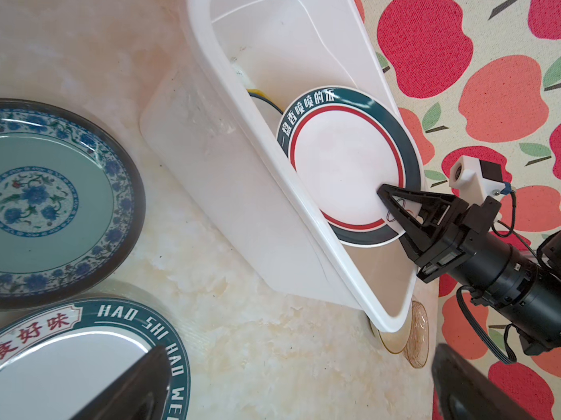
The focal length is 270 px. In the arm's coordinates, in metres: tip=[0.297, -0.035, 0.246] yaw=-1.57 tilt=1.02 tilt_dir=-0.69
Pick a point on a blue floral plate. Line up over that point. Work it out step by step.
Blue floral plate: at (21, 200)
Spot straight below the gripper: (121, 310)
Offset right in the picture ≈ -0.078 m
Offset up in the picture ≈ 0.082 m
Picture right, in the arm's axes = (cos(yaw), sin(yaw)) = (cos(-1.57), sin(-1.57)) = (0.001, -1.000)
Picture up, in the arm's axes = (-sin(yaw), cos(yaw)) = (1.000, 0.001)
Move = offset right × picture right + offset up × picture up = -0.078 × (0.001, -1.000) + 0.082 × (1.000, 0.001) = (0.082, 0.078) m
Goal = tip + move = (0.297, -0.035) + (0.082, 0.078) = (0.379, 0.043) m
Length of the move = √(0.082² + 0.078²) = 0.113 m
Lined up before moving (within 0.02 m)? 0.113 ≥ 0.02, so no
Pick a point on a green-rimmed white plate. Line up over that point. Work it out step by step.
Green-rimmed white plate: at (347, 167)
Spot straight below the gripper: (121, 310)
Offset right in the picture ≈ 0.182 m
Offset up in the picture ≈ 0.145 m
Picture right, in the arm's axes = (cos(yaw), sin(yaw)) = (cos(-1.57), sin(-1.57)) = (0.001, -1.000)
Picture up, in the arm's axes = (-sin(yaw), cos(yaw)) = (1.000, 0.001)
Move = offset right × picture right + offset up × picture up = 0.182 × (0.001, -1.000) + 0.145 × (1.000, 0.001) = (0.145, -0.182) m
Goal = tip + move = (0.297, -0.035) + (0.145, -0.182) = (0.442, -0.217) m
Length of the move = √(0.145² + (-0.182)²) = 0.233 m
Lined up before moving (within 0.02 m)? 0.233 ≥ 0.02, so no
